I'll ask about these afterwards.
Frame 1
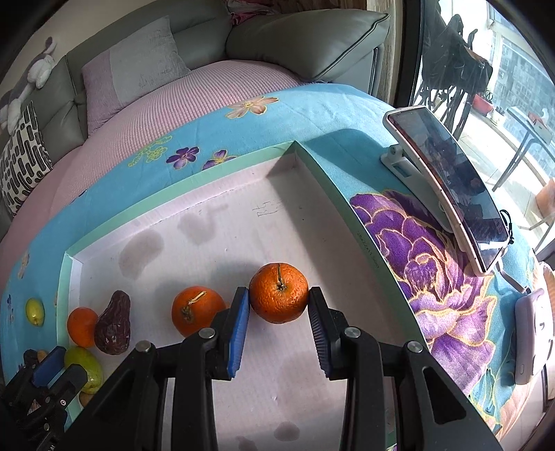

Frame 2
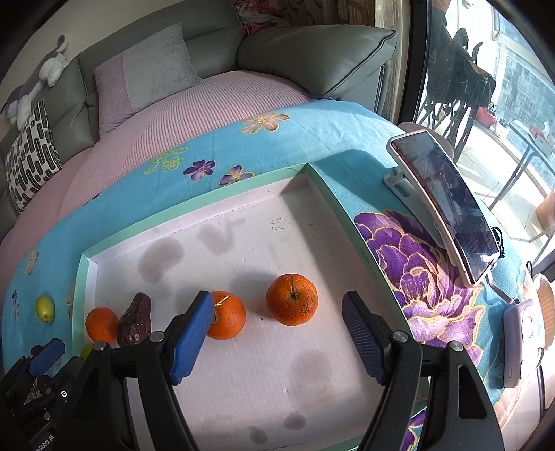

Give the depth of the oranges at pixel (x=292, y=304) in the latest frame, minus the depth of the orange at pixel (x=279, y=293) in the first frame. 20 mm.
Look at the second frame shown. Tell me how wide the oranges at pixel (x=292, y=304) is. About 35 mm.
